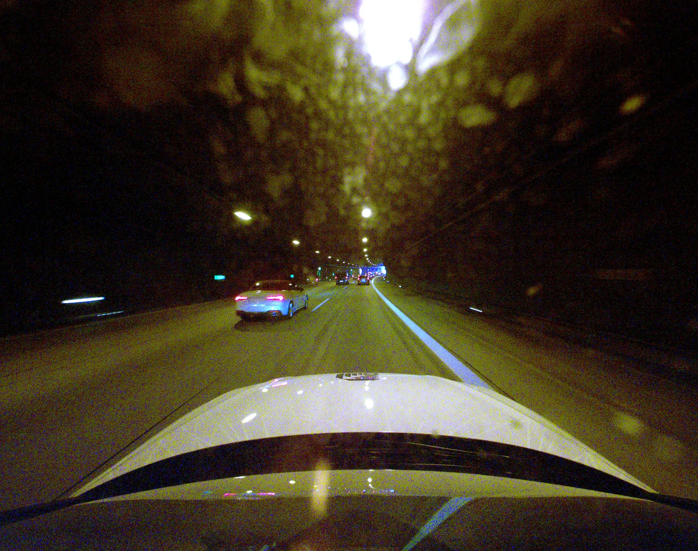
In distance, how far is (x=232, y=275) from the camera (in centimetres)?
2217

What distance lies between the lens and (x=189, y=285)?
54.4 ft

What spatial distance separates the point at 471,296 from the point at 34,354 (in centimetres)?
1411

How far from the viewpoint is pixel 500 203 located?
953 cm

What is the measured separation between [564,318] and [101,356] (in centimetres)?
1064

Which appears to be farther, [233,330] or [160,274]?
[160,274]

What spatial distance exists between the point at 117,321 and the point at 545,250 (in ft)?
45.9

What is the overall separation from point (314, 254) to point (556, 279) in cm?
3731

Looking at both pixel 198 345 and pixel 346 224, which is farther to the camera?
pixel 346 224

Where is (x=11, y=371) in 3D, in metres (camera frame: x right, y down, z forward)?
(-5.61, 1.58, 4.28)

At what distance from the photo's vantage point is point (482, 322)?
315 inches

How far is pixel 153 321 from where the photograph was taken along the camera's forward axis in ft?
30.0

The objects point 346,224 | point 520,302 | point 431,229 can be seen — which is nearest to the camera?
point 520,302

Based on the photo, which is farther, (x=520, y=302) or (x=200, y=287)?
(x=200, y=287)

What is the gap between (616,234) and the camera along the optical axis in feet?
17.4

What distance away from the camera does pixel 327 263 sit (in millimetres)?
70148

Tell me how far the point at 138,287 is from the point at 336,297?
10.9 m

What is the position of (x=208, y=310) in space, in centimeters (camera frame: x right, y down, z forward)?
(-675, 166, 1216)

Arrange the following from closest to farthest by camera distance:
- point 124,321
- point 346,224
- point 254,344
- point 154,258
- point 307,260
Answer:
point 254,344 → point 124,321 → point 154,258 → point 346,224 → point 307,260

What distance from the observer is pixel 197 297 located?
17.3 metres

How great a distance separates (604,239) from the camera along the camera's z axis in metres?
5.55

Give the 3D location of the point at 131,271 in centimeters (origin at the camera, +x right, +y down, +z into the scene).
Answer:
(-1062, -14, 1246)

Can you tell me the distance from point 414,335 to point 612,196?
499 centimetres
